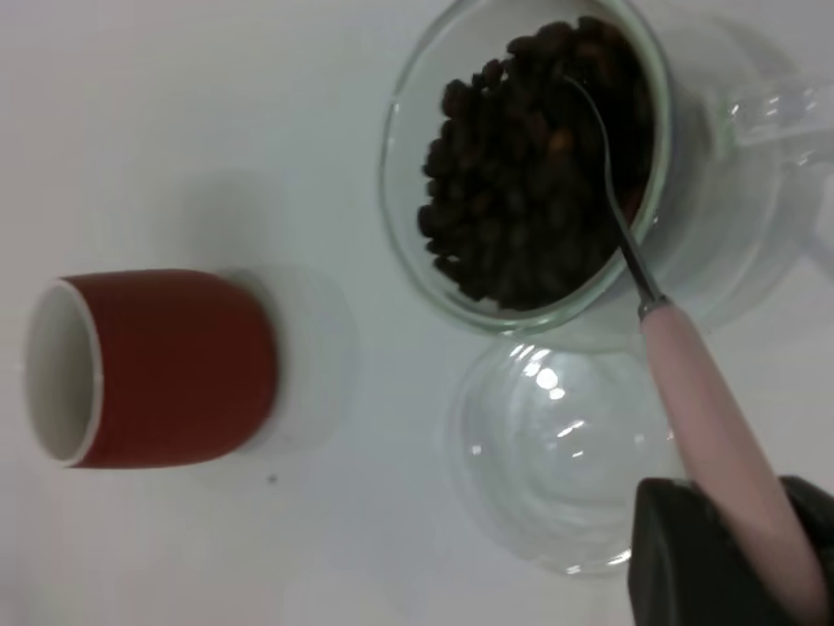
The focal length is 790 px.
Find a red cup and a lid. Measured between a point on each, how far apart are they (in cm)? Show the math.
Red cup: at (151, 365), depth ≈ 32.4 cm
Lid: at (554, 437), depth ≈ 27.6 cm
Difference in the image plane ≈ 15.7 cm
Depth difference = 32.4 − 27.6 = 4.8 cm
Total distance = √(difference in the image plane² + depth difference²) = √(15.7² + 4.8²) = 16.4 cm
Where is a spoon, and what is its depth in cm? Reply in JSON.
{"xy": [725, 462], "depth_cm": 11.7}
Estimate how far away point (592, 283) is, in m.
0.203
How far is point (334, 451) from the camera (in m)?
0.353
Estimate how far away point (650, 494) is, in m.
0.118
